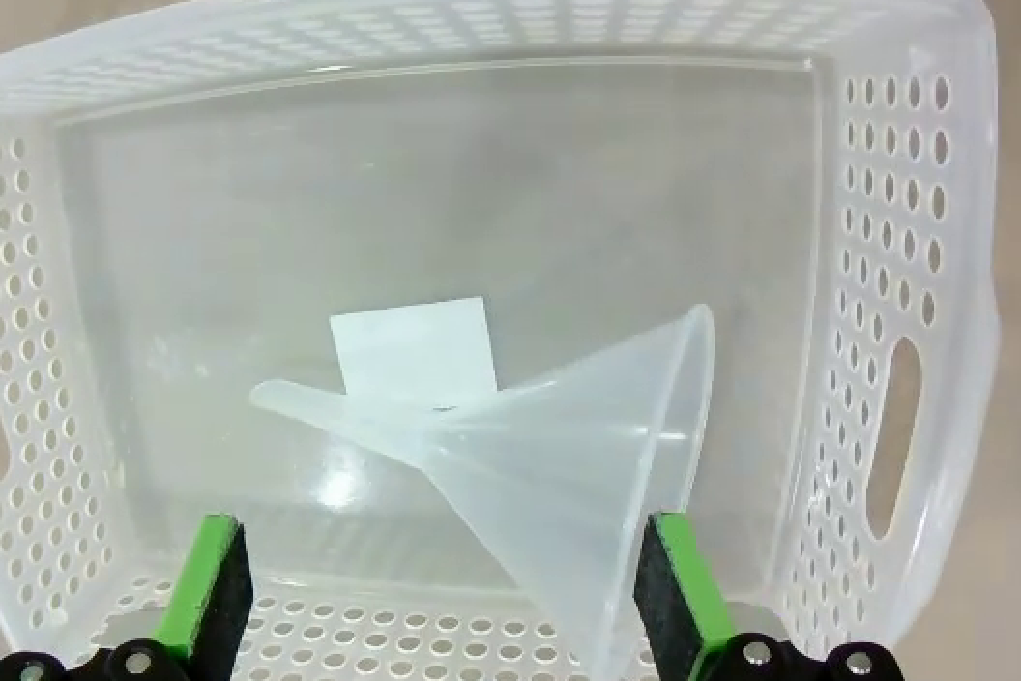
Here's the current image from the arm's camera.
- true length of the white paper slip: 0.05 metres.
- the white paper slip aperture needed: 0.03 metres.
